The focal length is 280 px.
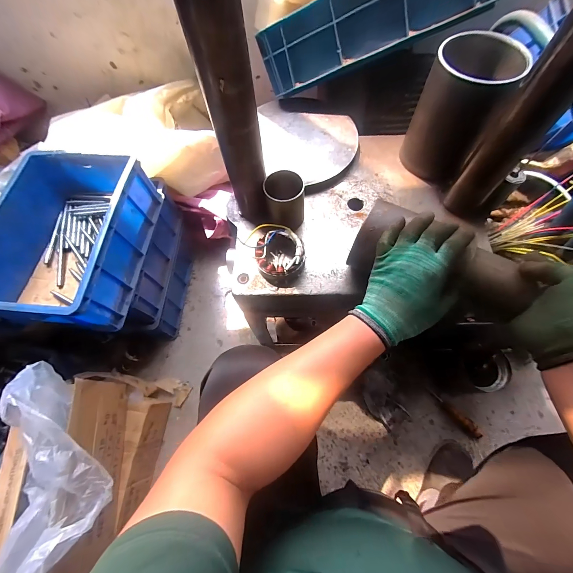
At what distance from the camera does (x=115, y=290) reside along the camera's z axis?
60.5cm

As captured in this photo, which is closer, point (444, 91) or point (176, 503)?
point (176, 503)

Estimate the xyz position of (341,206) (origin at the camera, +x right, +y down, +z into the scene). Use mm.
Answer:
(108, -156, 540)

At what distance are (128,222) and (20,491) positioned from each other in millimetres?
572

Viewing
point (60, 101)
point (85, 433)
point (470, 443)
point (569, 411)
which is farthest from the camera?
point (60, 101)

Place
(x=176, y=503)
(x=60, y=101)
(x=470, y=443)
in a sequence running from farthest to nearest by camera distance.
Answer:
(x=60, y=101), (x=470, y=443), (x=176, y=503)

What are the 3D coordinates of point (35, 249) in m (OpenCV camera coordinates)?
(-0.632, -0.093, 0.696)

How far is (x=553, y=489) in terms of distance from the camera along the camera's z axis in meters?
0.334

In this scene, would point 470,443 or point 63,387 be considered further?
point 470,443

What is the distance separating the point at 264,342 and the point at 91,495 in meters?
0.461

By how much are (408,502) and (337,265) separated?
37.4 centimetres

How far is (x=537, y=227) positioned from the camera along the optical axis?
52.9 cm

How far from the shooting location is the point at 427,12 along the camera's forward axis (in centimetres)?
48.9

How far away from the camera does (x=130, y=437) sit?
69.1 cm

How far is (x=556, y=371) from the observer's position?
29.9 cm

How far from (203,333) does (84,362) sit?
357 millimetres

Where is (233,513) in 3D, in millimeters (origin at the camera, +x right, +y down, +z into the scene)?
(-49, 210, 256)

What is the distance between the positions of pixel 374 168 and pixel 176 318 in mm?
724

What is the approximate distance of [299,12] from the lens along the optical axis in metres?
0.515

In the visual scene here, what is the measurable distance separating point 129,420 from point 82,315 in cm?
32.9

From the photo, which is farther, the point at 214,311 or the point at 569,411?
the point at 214,311

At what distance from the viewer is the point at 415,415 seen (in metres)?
0.775

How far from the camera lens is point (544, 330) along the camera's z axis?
30.5cm
